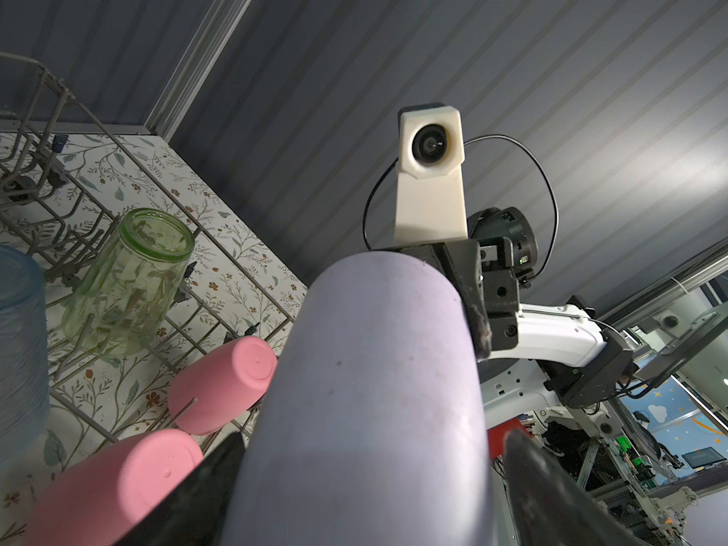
1. From the camera, how far is point (474, 395)? [cm]
8.8
2. From the camera, how far is point (414, 199)? [cm]
17.5
3. From the camera, how far is point (579, 189)? [cm]
61.8
